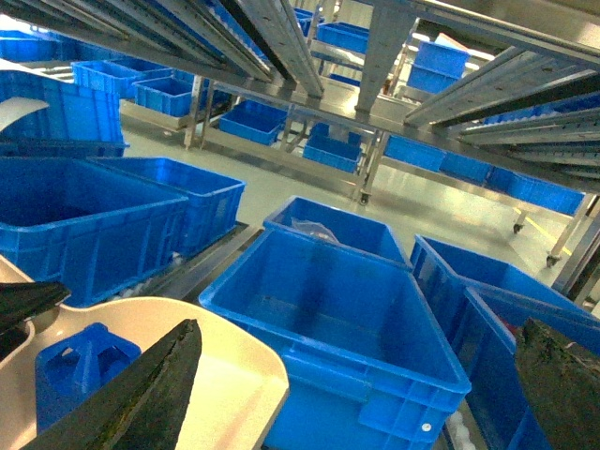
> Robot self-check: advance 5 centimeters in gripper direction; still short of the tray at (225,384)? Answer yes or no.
yes
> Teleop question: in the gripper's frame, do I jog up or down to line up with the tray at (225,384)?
down
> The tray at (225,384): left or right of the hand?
left
